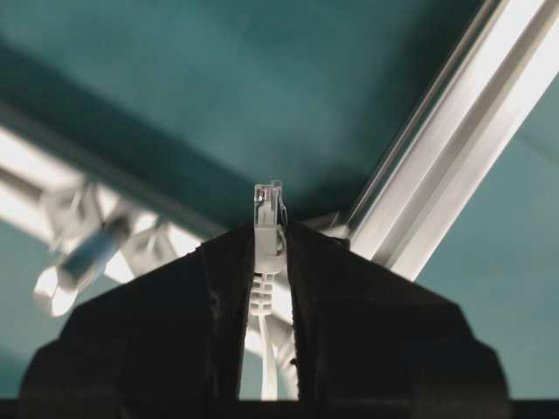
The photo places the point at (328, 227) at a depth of 9 inches.
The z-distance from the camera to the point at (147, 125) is 9 inches.
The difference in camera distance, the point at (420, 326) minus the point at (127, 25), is -6 inches.
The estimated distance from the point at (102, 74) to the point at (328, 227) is 4 inches.
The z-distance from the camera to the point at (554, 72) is 8 inches.
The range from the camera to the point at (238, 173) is 9 inches.
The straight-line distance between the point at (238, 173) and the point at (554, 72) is 5 inches.
